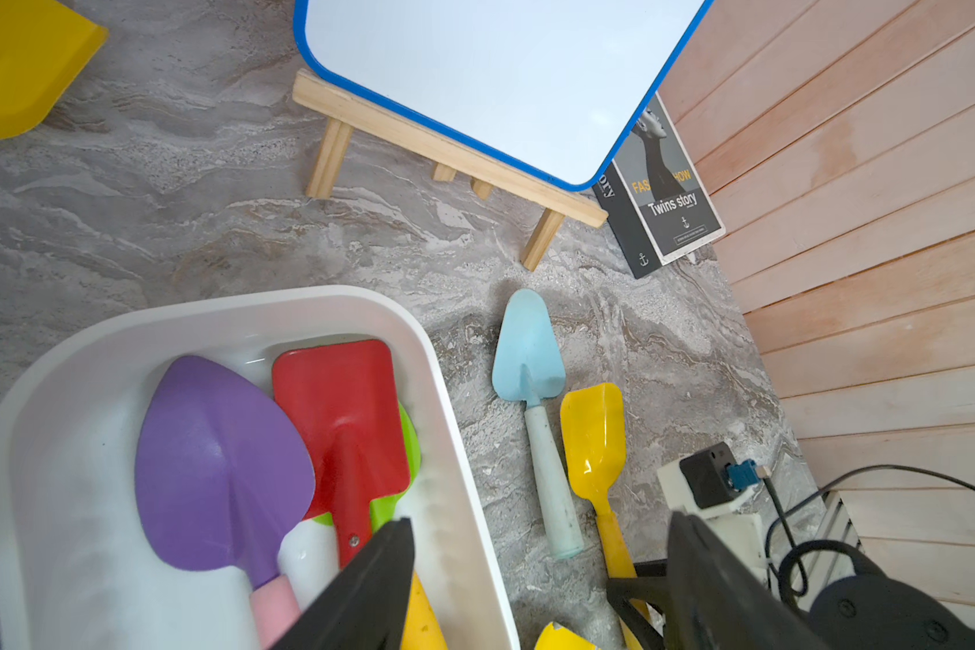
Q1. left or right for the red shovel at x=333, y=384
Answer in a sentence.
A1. To center on the red shovel at x=333, y=384, the arm must translate left.

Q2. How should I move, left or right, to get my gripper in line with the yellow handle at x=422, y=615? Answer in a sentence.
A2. The yellow handle at x=422, y=615 is positioned to the gripper's left.

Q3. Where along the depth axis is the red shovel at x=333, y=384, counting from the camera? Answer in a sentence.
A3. The estimated depth of the red shovel at x=333, y=384 from the camera is 23 centimeters.

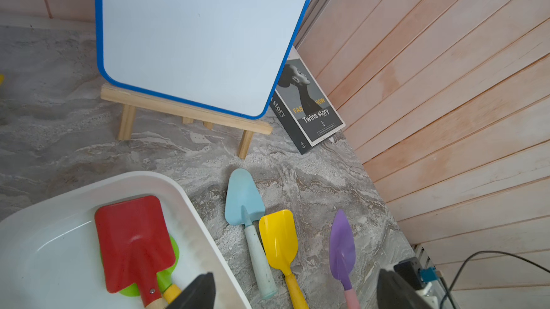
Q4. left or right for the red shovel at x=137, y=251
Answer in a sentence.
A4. To center on the red shovel at x=137, y=251, the arm must translate left.

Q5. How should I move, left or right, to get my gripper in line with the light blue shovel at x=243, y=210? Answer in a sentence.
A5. The light blue shovel at x=243, y=210 is positioned to the gripper's left.

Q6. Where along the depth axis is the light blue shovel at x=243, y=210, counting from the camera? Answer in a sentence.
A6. The estimated depth of the light blue shovel at x=243, y=210 from the camera is 36 centimeters.

